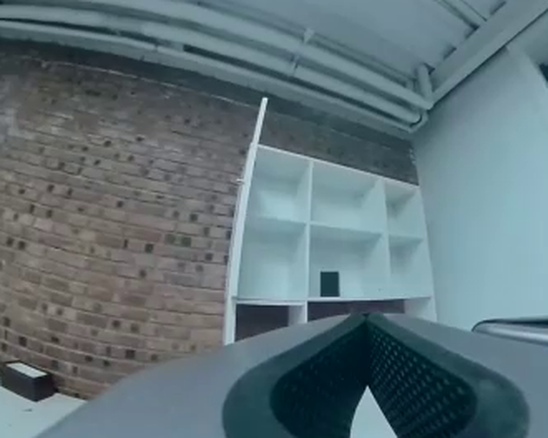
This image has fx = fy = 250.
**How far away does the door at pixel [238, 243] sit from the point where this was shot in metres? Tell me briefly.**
0.7 m, roughly.

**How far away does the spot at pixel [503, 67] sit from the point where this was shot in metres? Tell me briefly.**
0.9 m, roughly.

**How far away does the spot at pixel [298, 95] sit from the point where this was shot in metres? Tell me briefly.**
1.6 m, roughly.

